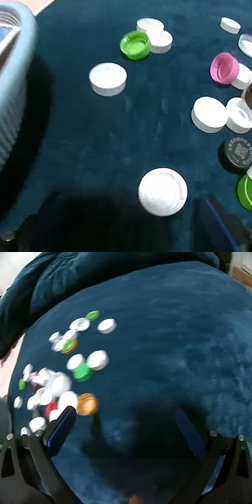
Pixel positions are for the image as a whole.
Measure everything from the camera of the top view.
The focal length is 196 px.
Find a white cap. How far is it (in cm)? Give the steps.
Position in the image: (163, 191)
Endpoints: (138, 192), (187, 192)
Size in pixels = 187 - 138 = 49 px
Physical size ≈ 3.1 cm
Depth = focal length × physical size / size in pixels = 196 × 3.1 / 49 = 12.4 cm
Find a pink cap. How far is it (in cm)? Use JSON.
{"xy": [224, 67], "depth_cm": 16.3}
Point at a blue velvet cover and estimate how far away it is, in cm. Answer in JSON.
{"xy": [135, 109], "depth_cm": 15.4}
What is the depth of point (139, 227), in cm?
11.6
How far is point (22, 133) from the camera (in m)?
0.141
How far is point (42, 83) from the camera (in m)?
0.165
